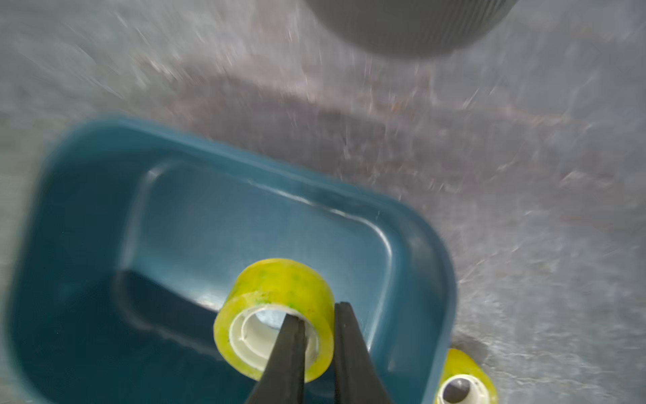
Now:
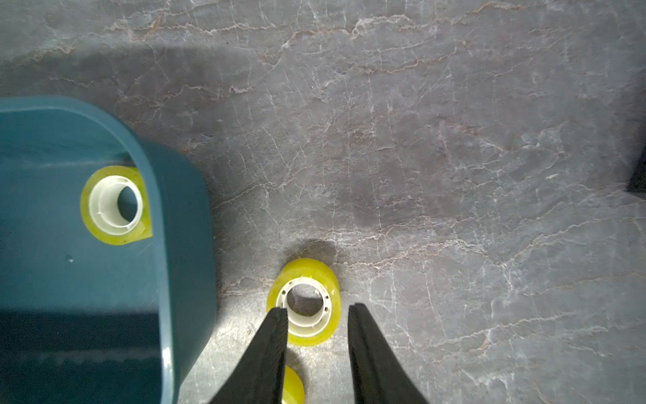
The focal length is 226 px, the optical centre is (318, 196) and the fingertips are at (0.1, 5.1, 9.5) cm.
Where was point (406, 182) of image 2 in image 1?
[568, 321]
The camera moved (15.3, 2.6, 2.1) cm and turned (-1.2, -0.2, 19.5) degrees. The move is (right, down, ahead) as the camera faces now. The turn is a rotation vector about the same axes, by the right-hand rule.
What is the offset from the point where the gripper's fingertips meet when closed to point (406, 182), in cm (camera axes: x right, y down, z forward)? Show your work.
Match in image 1: (568, 321)
Lens distortion: small
With the camera's turn undone = (568, 321) rotated by (1.2, 0.2, -19.5) degrees = (594, 225)
Shift in x = 594 - 406 = 188 px
Pixels from centre = 594 - 318 = 276 px
Depth = (focal length * move right - pixels from centre * move ahead) / shift = (226 * 15.3 - 276 * 2.1) / 188 = (3457.8 - 579.6) / 188 = 2878.2 / 188 = 15.3 cm
Right of the camera ~ 6.0 cm
Down from the camera ~ -0.8 cm
From the fingertips = (right, down, depth) - fingertips = (6.0, -0.8, 15.3) - (0.1, 5.1, 9.5) = (5.9, -5.9, 5.8) cm
Between the fingers? no
